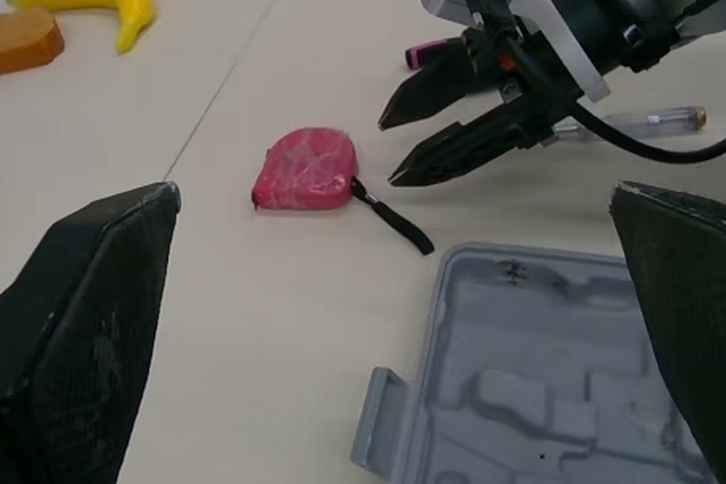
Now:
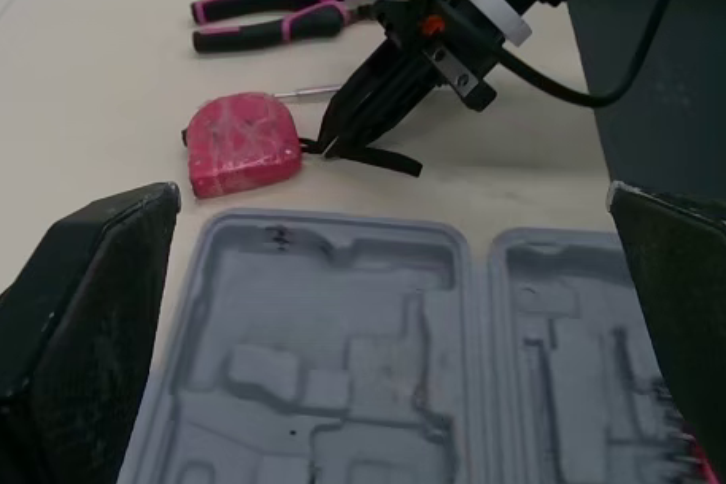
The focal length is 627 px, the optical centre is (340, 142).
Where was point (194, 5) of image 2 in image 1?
[409, 52]
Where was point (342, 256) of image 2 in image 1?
[577, 293]
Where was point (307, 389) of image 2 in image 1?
[555, 416]
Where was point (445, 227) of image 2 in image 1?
hidden
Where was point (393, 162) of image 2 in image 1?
hidden
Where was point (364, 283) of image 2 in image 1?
[600, 319]
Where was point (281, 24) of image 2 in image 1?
hidden
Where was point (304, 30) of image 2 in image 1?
hidden
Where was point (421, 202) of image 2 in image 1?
hidden
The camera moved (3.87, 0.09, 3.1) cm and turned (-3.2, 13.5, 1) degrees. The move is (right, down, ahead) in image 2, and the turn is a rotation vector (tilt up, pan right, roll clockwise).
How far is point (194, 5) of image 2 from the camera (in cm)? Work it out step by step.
In image 1: (409, 52)
Lens distortion: small
With the camera's turn undone = (409, 52) rotated by (3.2, -13.5, -1) degrees = (259, 16)
Disparity in x = 259 − 194 = 65 px
Pixels from centre = 259 − 340 = -81 px
Depth = (focal length × move right − pixels from centre × move ahead) / disparity = (627 × 3.87 − (-81) × 3.1) / 65 = (2426.49 − (-251.1)) / 65 = 2677.59 / 65 = 41.2 cm
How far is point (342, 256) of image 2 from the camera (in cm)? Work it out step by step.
In image 1: (577, 293)
Lens distortion: small
With the camera's turn undone = (577, 293) rotated by (3.2, -13.5, -1) degrees = (420, 246)
Disparity in x = 420 − 342 = 78 px
Pixels from centre = 420 − 340 = 80 px
Depth = (focal length × move right − pixels from centre × move ahead) / disparity = (627 × 3.87 − 80 × 3.1) / 78 = (2426.49 − 248) / 78 = 2178.49 / 78 = 27.9 cm
